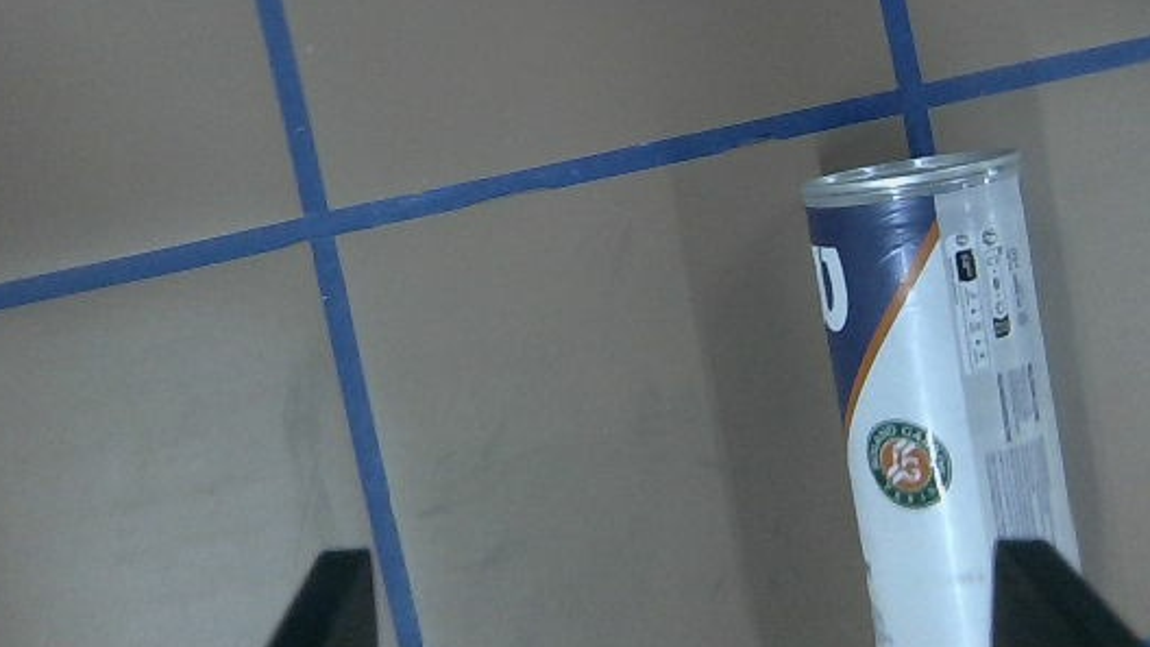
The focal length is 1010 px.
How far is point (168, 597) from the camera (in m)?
0.397
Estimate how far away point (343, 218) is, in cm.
39.1
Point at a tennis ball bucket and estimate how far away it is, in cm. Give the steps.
Pixel: (941, 441)
Endpoints: (848, 458), (1057, 425)
Apparent size = √((1057 − 848)² + (458 − 425)²) = 212 px
Physical size ≈ 7.0 cm
Distance = focal length × physical size / apparent size = 1010 × 7.0 / 212 = 33.3 cm
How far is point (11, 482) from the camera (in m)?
0.393
